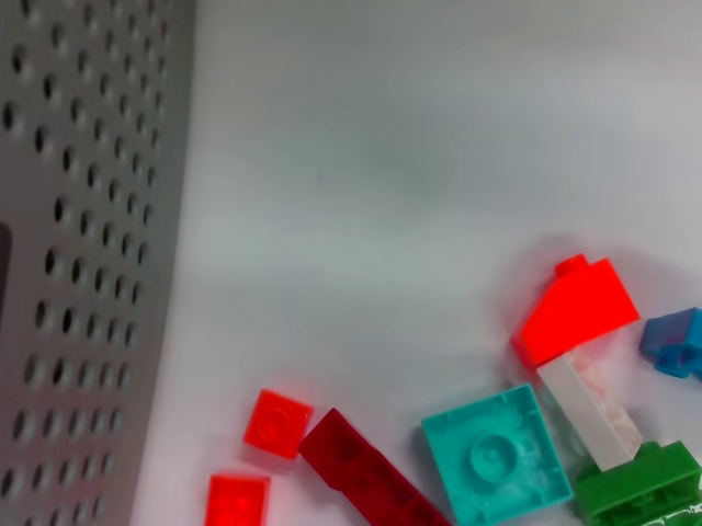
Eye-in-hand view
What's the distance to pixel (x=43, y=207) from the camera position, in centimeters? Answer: 12.2 centimeters.
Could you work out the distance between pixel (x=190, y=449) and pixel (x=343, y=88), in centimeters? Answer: 12.1 centimeters.
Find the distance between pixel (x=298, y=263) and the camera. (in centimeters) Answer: 20.4 centimeters.
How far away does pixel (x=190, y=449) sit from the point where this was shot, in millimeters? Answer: 196 millimeters.
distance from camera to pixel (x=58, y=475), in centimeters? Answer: 13.7 centimeters.
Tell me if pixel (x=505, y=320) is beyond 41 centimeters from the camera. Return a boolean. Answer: False
